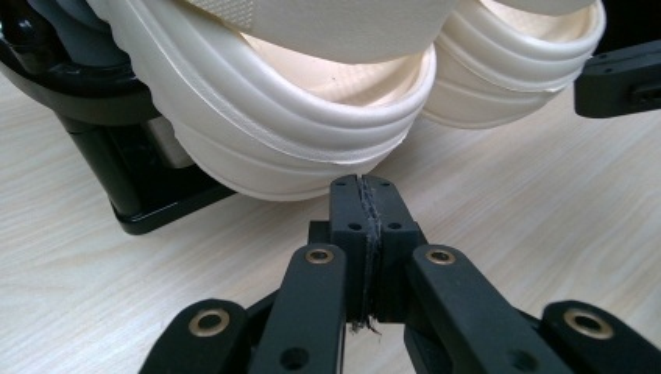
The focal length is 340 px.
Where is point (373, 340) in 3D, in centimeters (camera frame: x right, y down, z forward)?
(2.3, 8.1, 17.8)

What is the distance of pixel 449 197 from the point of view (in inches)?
9.70

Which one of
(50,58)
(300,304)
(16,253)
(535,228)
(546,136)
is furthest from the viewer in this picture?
(546,136)

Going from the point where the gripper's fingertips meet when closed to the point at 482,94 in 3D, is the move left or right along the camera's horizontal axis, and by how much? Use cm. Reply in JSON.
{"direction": "right", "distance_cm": 5.6}

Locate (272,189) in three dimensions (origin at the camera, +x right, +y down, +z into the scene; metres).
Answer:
(-0.023, 0.001, 0.134)

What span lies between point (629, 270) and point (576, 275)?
3.8 centimetres

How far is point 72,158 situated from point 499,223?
0.310 m

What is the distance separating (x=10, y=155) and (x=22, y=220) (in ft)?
0.225

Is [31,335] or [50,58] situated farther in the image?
[31,335]

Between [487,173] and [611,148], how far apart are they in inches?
5.16

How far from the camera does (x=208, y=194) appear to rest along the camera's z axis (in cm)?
22.2

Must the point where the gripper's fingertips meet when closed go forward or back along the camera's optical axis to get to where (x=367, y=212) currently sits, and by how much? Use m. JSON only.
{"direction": "back", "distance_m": 0.026}

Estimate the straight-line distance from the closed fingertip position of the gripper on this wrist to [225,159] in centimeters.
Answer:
5.1

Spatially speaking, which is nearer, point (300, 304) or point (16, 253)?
point (300, 304)

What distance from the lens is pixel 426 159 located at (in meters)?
0.271

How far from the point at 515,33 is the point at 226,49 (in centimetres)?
10.3

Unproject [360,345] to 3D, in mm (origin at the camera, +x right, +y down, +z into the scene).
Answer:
(16, 82, 176)

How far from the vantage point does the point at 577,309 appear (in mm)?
58

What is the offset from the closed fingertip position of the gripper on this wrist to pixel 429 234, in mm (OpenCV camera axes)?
(56, 24, 111)

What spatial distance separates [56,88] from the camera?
13.2 centimetres

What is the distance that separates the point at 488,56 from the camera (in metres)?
0.131

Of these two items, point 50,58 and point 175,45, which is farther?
point 50,58

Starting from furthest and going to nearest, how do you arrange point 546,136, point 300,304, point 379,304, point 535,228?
point 546,136
point 535,228
point 379,304
point 300,304

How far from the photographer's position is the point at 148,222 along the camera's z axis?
0.206m

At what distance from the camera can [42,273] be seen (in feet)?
0.619

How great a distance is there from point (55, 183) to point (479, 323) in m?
0.277

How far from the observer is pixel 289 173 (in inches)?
4.92
